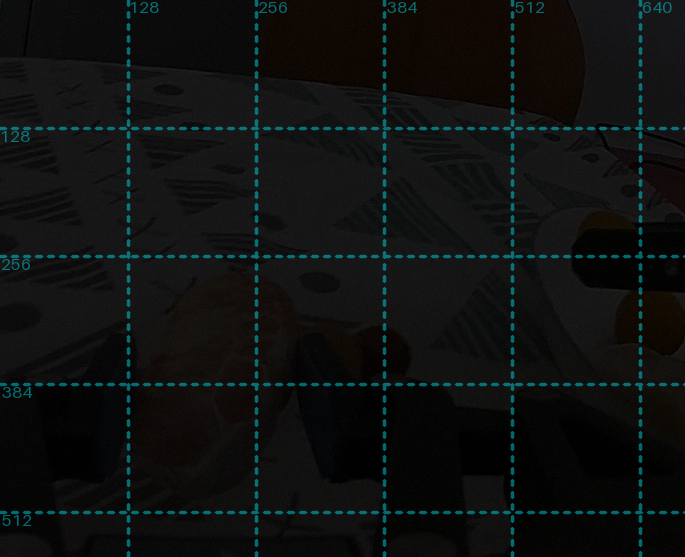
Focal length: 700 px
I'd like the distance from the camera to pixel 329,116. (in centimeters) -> 44.1
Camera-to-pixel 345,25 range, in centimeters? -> 68.4
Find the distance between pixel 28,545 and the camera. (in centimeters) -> 6.0
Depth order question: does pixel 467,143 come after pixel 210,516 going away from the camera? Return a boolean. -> True
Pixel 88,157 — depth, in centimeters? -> 31.3
